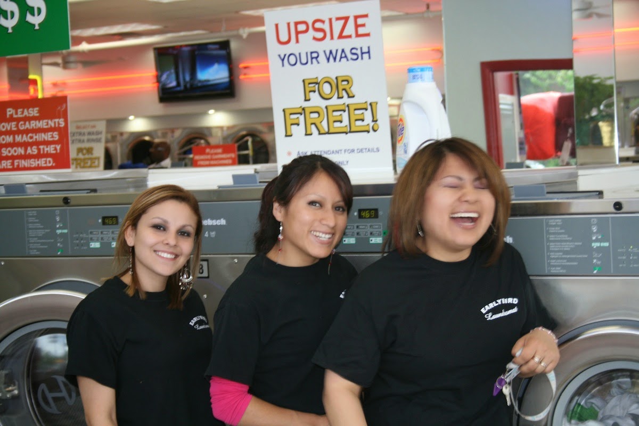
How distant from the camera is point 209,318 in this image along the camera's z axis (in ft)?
8.16

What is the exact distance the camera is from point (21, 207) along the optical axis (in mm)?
2730

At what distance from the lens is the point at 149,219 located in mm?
2014

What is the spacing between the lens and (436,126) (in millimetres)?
2375

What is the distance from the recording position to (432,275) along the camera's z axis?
161cm

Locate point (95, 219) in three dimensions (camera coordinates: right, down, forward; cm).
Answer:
(-82, 2, 261)

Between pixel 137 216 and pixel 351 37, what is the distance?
1008mm

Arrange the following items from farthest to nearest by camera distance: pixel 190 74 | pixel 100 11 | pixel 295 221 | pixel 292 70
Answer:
pixel 190 74, pixel 100 11, pixel 292 70, pixel 295 221

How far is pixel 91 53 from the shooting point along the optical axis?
13125mm

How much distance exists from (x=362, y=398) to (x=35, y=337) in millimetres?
1532

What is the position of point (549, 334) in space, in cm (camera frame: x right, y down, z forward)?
(55, 29, 171)

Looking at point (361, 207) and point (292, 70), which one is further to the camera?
point (292, 70)

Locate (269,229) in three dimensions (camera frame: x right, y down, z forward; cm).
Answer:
(-14, 4, 194)

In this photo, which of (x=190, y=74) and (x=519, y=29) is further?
(x=190, y=74)

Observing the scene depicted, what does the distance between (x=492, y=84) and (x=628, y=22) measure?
635cm

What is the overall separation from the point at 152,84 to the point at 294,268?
11387 millimetres

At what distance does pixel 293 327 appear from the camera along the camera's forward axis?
181cm

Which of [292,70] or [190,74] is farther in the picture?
[190,74]

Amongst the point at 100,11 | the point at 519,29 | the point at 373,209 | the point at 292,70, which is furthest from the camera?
the point at 100,11

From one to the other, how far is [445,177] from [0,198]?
1.93 m

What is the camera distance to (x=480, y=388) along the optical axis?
5.32 ft

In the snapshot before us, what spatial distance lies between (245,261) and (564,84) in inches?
98.3

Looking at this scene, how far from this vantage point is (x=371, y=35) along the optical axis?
2492mm
